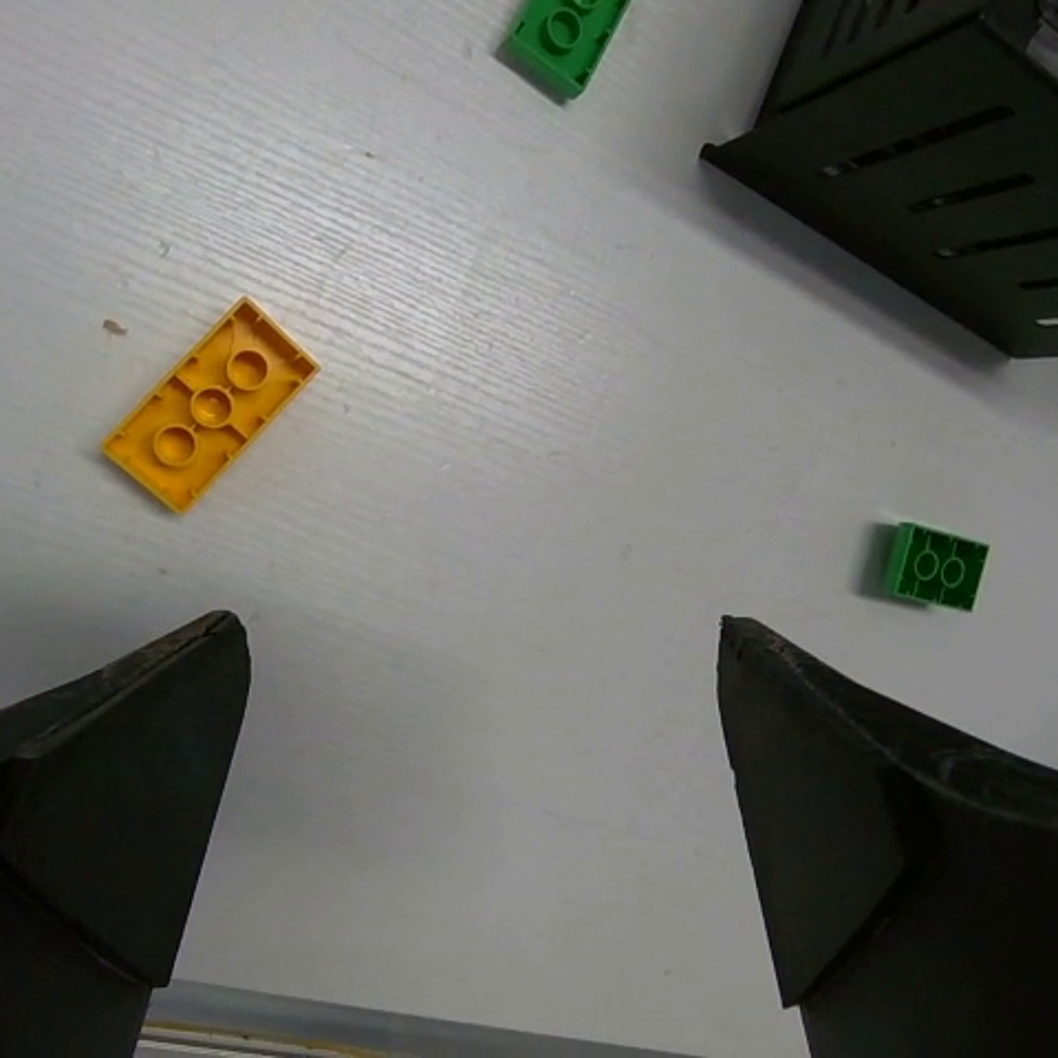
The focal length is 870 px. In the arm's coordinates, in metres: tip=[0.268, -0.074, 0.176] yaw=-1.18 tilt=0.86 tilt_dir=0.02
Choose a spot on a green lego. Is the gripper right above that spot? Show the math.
Green lego: at (935, 567)
Going straight down, the gripper lands at: (314, 538)
Error right in the image: about 0.261 m
Error up in the image: about -0.020 m
Image right, in the arm's axes = (cos(yaw), sin(yaw)) = (cos(-1.18), sin(-1.18)) = (0.381, -0.925)
Image up, in the arm's axes = (-sin(yaw), cos(yaw)) = (0.925, 0.381)
Move = error right * image right + error up * image up = 0.261 * (0.381, -0.925) + (-0.020) * (0.925, 0.381) = (0.081, -0.249) m
New position = tip + move = (0.268, -0.074) + (0.081, -0.249) = (0.349, -0.323) m
Distance to move = sqrt(0.081^2 + (-0.249)^2) = 0.262 m
Lined up (within 0.02 m)? 0.262 >= 0.02, so no
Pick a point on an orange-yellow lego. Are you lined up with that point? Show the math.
Orange-yellow lego: at (245, 373)
Going straight down, the gripper lands at: (314, 538)
Error right in the image: about -0.024 m
Error up in the image: about 0.055 m
Image right, in the arm's axes = (cos(yaw), sin(yaw)) = (cos(-1.18), sin(-1.18)) = (0.381, -0.925)
Image up, in the arm's axes = (-sin(yaw), cos(yaw)) = (0.925, 0.381)
Move = error right * image right + error up * image up = -0.024 * (0.381, -0.925) + 0.055 * (0.925, 0.381) = (0.042, 0.043) m
New position = tip + move = (0.268, -0.074) + (0.042, 0.043) = (0.310, -0.031) m
Distance to move = sqrt(0.042^2 + 0.043^2) = 0.060 m
Lined up (within 0.02 m)? 0.060 >= 0.02, so no
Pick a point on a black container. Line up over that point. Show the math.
Black container: at (1019, 155)
Going straight down, the gripper lands at: (314, 538)
Error right in the image: about 0.191 m
Error up in the image: about 0.119 m
Image right, in the arm's axes = (cos(yaw), sin(yaw)) = (cos(-1.18), sin(-1.18)) = (0.381, -0.925)
Image up, in the arm's axes = (-sin(yaw), cos(yaw)) = (0.925, 0.381)
Move = error right * image right + error up * image up = 0.191 * (0.381, -0.925) + 0.119 * (0.925, 0.381) = (0.183, -0.131) m
New position = tip + move = (0.268, -0.074) + (0.183, -0.131) = (0.451, -0.205) m
Distance to move = sqrt(0.183^2 + (-0.131)^2) = 0.225 m
Lined up already (within 0.02 m)? 0.225 >= 0.02, so no
